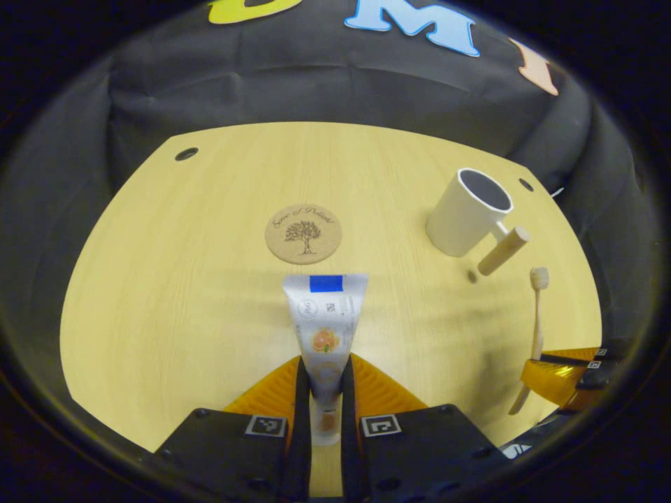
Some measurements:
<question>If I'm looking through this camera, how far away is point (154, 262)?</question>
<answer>0.243 m</answer>
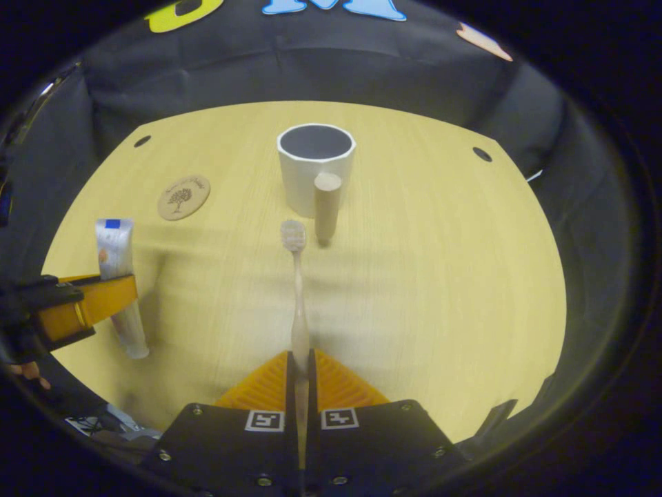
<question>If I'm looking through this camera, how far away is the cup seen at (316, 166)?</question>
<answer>0.192 m</answer>
